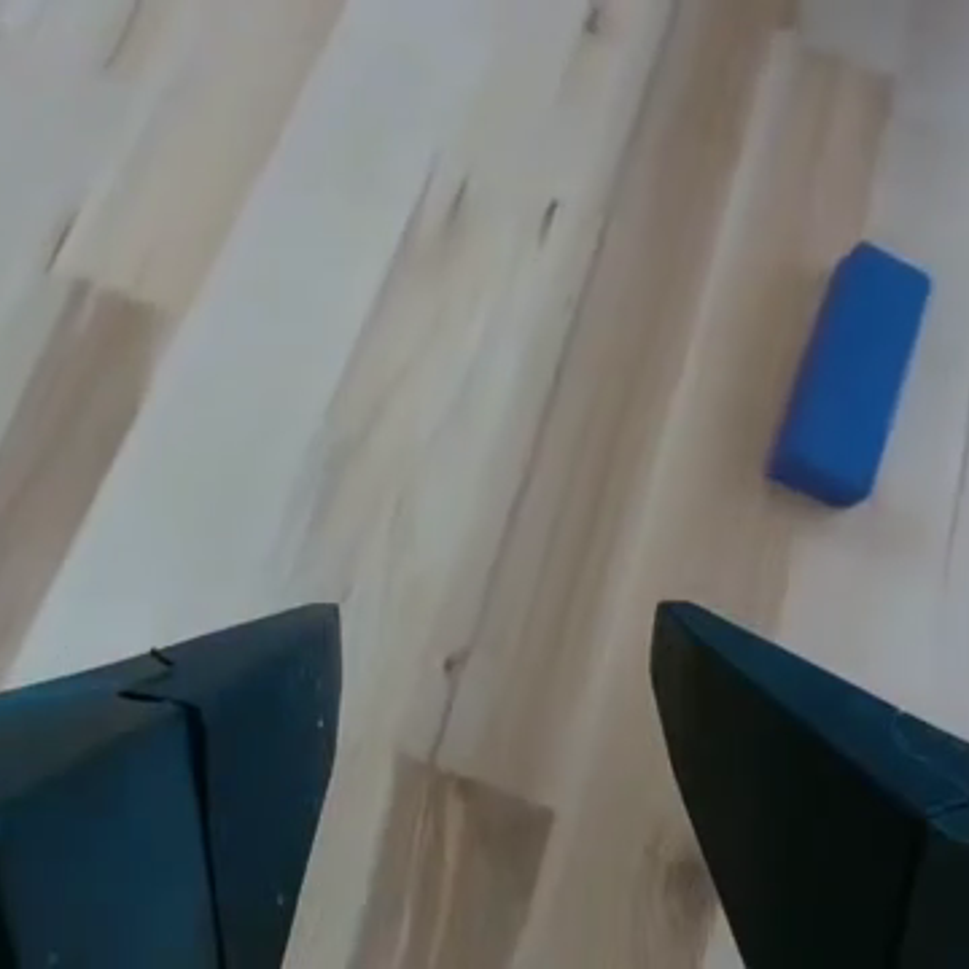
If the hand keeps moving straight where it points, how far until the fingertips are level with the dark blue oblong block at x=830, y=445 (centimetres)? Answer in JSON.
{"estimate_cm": 12.7}
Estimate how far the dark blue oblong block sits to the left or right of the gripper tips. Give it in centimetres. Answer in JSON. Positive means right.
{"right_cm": 10.0}
